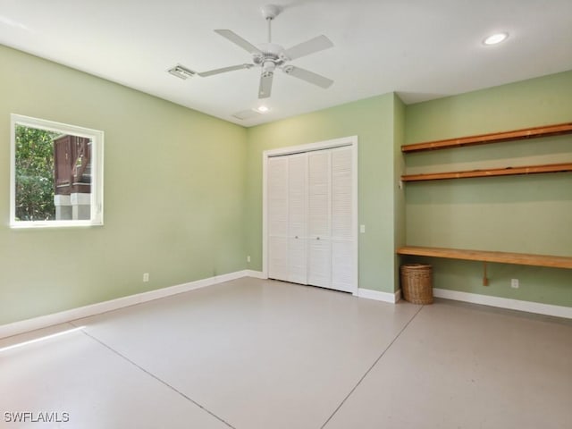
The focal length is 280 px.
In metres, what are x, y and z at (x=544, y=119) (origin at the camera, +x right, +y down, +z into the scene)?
(3.18, -1.17, 3.46)

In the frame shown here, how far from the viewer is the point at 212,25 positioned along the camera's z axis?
2.51 meters

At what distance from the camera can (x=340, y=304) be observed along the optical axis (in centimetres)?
386

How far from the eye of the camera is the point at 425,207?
168 inches

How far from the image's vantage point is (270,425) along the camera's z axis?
166cm

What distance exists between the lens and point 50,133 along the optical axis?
321 cm

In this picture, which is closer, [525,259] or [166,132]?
[525,259]

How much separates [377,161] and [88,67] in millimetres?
3795

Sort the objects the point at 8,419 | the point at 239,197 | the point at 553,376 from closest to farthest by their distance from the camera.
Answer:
1. the point at 8,419
2. the point at 553,376
3. the point at 239,197

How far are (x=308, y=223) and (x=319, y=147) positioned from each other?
4.17 feet

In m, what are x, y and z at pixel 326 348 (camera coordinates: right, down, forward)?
(0.38, 1.24, 2.62)

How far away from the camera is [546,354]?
2.50m

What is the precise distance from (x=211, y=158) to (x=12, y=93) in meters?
2.53

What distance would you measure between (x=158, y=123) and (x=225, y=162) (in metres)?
1.34

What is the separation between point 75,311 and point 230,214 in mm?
2679

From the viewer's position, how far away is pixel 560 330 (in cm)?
299

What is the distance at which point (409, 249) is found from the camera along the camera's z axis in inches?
157

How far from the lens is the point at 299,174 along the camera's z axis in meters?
4.88

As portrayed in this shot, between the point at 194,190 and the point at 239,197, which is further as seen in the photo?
the point at 239,197

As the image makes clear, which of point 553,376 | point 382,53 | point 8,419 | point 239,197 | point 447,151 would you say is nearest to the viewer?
point 8,419

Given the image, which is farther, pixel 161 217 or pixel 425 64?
pixel 161 217

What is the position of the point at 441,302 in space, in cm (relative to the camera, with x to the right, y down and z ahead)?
(216, 122, 393)

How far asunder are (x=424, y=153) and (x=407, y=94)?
902mm
